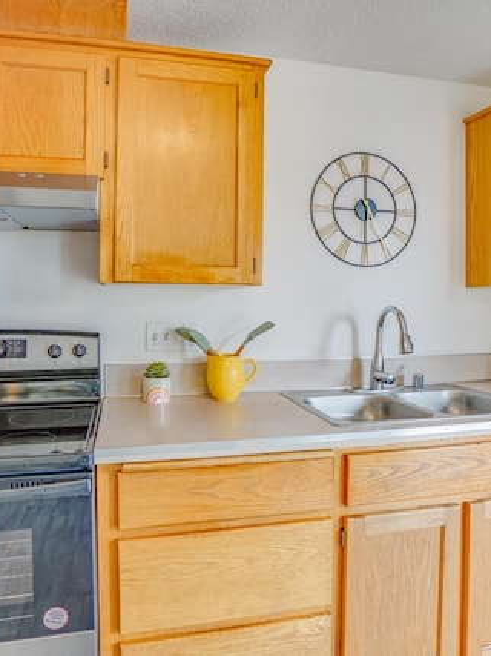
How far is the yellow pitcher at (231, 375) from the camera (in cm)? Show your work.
Endpoints: (205, 372), (257, 372)
Physical span ≈ 19.7 cm
Span in the image = 257 − 205 = 52 px
Focal length ≈ 520 px
Depth = focal length × physical span / span in the image = 520 × 19.7 / 52 = 197.0 cm
